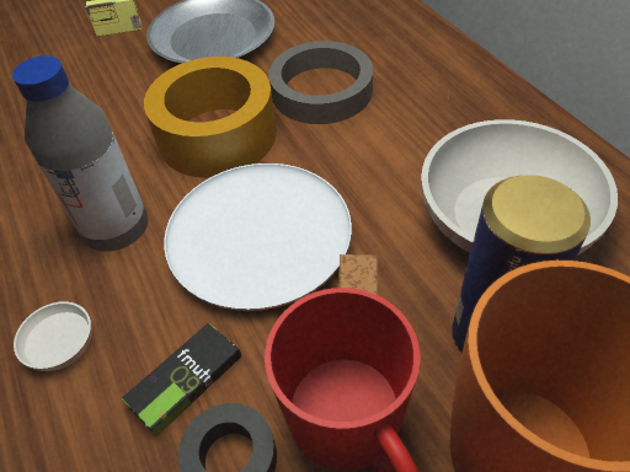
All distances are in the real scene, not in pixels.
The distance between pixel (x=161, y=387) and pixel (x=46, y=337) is 4 inches.
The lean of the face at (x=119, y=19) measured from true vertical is 0°.
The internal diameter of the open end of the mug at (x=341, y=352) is 3 inches.
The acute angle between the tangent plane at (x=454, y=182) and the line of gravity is 51°.
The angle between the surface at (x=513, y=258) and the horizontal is 90°.
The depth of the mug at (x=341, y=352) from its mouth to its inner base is 3 inches.
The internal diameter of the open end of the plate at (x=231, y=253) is 6 inches.
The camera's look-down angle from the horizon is 51°.
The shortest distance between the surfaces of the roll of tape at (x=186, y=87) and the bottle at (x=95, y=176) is 2 inches.
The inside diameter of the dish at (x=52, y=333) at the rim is 2 inches.
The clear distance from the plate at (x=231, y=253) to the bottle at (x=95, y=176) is 1 inch.
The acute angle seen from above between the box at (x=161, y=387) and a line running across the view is 47°.
